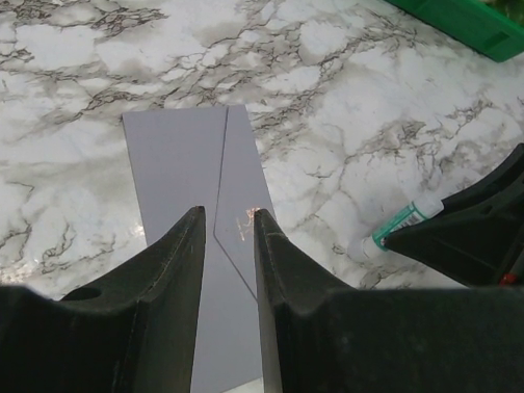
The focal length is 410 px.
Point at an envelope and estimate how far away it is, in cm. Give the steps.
Pixel: (193, 156)
Edges: (184, 110), (243, 383)
Size in the image = √((243 − 184)² + (383 − 110)²) = 279 px
Physical size ≈ 21.8 cm
Distance from the camera = focal length × physical size ÷ size in the image = 410 × 21.8 ÷ 279 = 32.0 cm
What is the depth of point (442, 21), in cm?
52.2
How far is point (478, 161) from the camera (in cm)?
48.5
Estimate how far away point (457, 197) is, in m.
0.323
